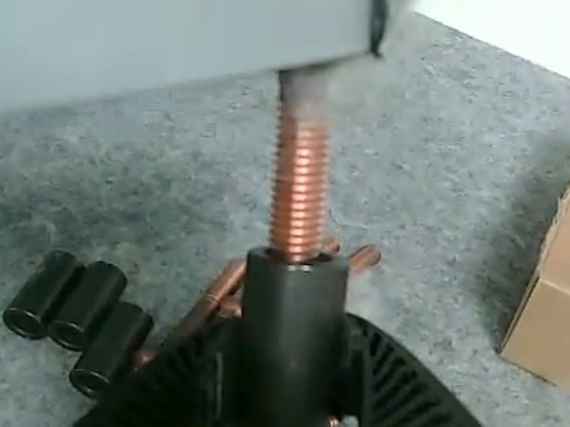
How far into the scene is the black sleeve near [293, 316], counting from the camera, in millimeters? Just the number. 105
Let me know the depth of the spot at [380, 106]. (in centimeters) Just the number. 40.5
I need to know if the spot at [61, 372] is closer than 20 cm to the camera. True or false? false
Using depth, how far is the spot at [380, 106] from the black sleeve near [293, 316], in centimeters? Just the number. 31.7
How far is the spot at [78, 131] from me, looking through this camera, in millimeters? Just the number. 359
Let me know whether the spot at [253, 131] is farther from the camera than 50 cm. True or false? false
